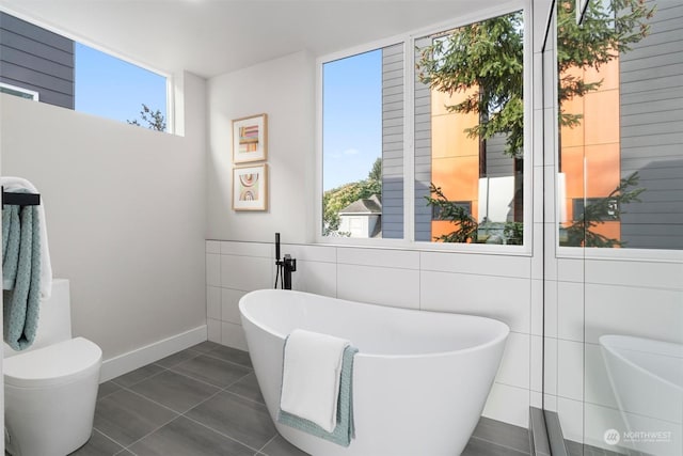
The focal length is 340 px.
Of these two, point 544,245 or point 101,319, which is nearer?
point 544,245

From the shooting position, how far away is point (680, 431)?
1.86ft

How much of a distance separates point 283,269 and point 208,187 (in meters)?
1.24

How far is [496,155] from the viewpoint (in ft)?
7.26

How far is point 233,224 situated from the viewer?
3.10 m

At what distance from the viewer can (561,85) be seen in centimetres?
156

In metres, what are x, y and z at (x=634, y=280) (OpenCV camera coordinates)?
(0.64, 0.11, 0.74)

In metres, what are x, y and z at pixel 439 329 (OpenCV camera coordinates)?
(0.58, 0.60, 2.00)

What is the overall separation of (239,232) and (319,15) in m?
1.84

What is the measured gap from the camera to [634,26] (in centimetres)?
73

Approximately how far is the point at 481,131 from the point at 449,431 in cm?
178

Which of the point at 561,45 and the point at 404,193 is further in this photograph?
the point at 404,193

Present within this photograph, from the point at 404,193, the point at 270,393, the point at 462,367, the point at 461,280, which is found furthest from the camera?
the point at 404,193

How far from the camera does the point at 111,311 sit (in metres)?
2.53

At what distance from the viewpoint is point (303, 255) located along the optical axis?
8.89 feet

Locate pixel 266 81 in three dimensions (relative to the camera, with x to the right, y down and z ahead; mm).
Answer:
(-644, -1251, 2898)

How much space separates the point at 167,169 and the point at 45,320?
4.59 ft

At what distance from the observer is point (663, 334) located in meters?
0.62

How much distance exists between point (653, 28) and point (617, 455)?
96cm

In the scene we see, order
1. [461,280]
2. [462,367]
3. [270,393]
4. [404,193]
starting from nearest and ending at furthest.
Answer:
[462,367]
[270,393]
[461,280]
[404,193]

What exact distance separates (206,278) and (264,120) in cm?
157

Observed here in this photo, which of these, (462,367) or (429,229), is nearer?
(462,367)

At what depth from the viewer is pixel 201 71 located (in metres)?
3.04
